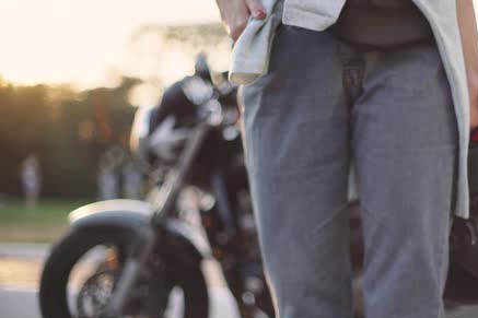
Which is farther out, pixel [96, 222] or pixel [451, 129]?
pixel [96, 222]
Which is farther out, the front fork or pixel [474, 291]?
front fork
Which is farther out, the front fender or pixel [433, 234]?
front fender
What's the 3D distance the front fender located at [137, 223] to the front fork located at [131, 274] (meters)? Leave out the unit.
0.20
